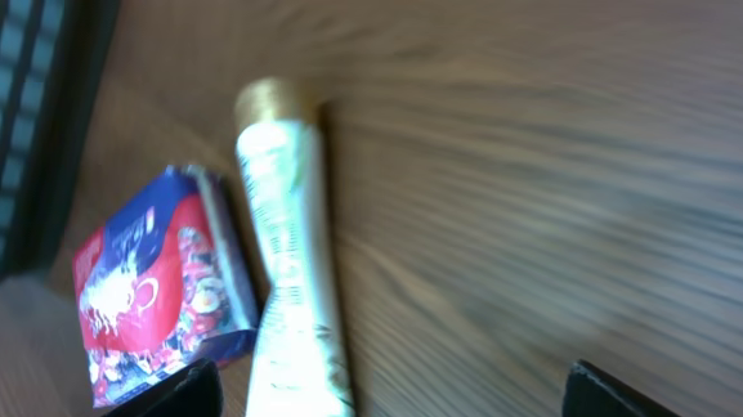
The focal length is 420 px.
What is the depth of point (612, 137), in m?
0.19
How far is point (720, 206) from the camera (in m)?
0.17
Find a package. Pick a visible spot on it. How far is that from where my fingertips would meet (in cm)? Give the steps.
Where the fingertips would meet: pixel (389, 382), depth ≈ 9.5 cm
Package: pixel (166, 303), depth ≈ 24.4 cm
Forward = object depth − fingertip depth = 24.4 − 9.5 = 14.9 cm
Right of the fingertips ≈ -13.1 cm
Down from the fingertips ≈ 0.8 cm
Straight-line distance = √(forward² + right² + down²) = √(14.9² + (-13.1)² + 0.8²) = 19.9 cm
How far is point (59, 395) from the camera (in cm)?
39.3
